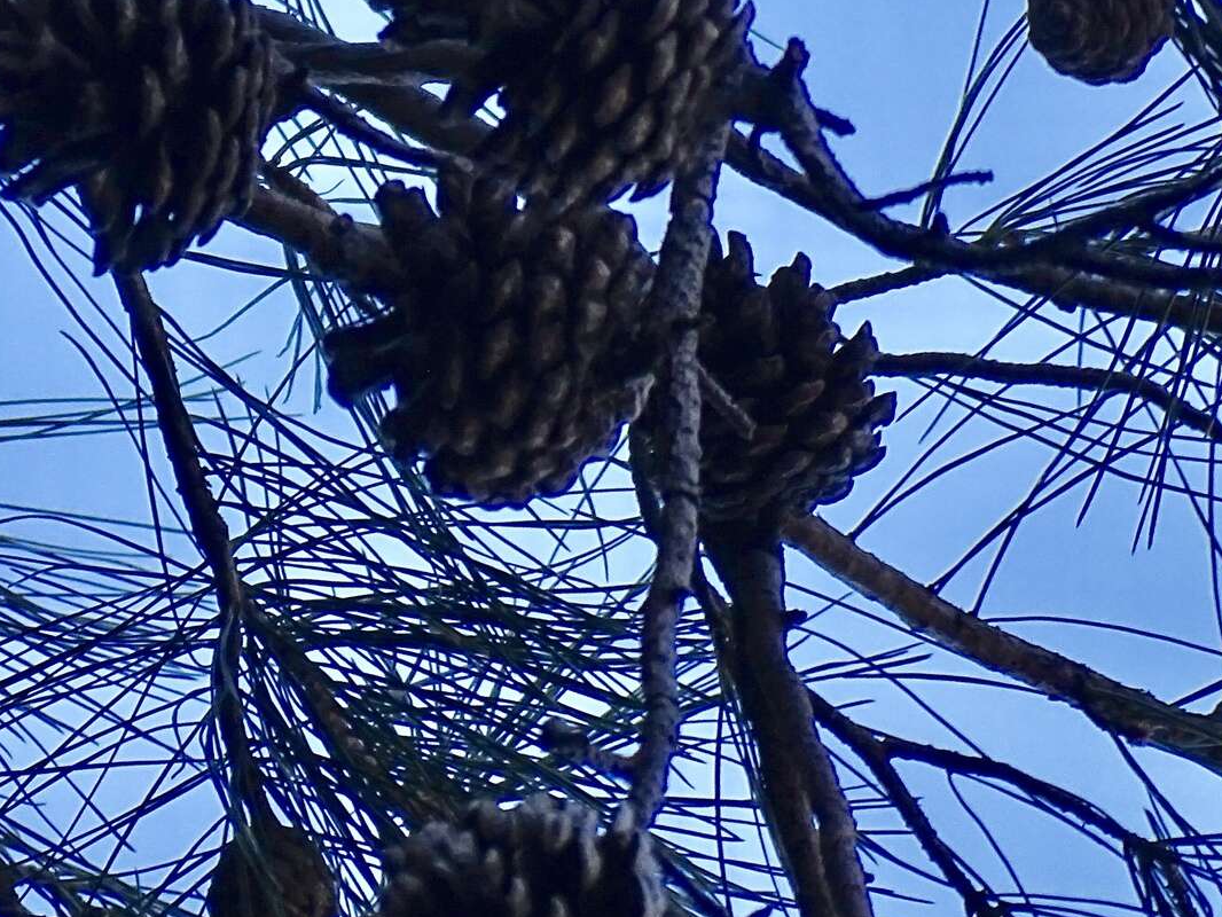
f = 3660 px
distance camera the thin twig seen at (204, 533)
81.7 cm
